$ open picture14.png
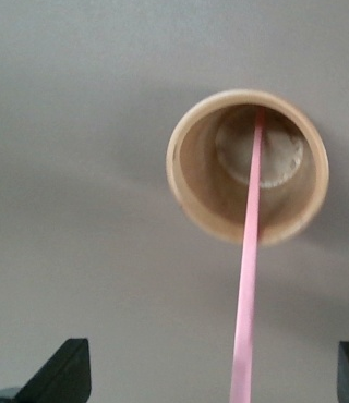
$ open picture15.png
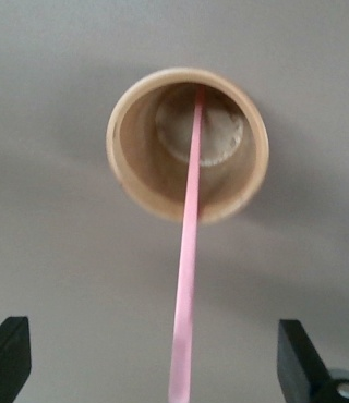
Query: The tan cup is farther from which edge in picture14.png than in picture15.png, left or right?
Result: Left.
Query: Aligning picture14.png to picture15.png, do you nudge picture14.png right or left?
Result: Left.
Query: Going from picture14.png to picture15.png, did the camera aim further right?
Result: Yes.
